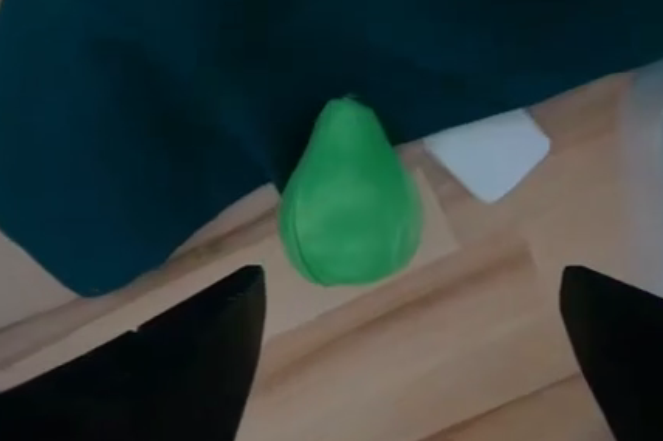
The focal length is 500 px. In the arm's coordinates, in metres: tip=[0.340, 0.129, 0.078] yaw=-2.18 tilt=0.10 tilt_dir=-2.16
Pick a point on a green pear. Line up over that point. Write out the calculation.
Green pear: at (346, 195)
Spot straight below the gripper: (387, 213)
Error right in the image ≈ -0.013 m
Error up in the image ≈ 0.006 m
Image right, in the arm's axes = (cos(yaw), sin(yaw)) = (cos(-2.18), sin(-2.18)) = (-0.572, -0.820)
Image up, in the arm's axes = (-sin(yaw), cos(yaw)) = (0.820, -0.572)
Move = error right × image right + error up × image up = -0.013 × (-0.572, -0.820) + 0.006 × (0.820, -0.572) = (0.012, 0.007) m
Goal = tip + move = (0.340, 0.129) + (0.012, 0.007) = (0.352, 0.136) m
Distance to move = √(0.012² + 0.007²) = 0.014 m
Lined up before the move (within 0.02 m)? 0.014 < 0.02, so yes
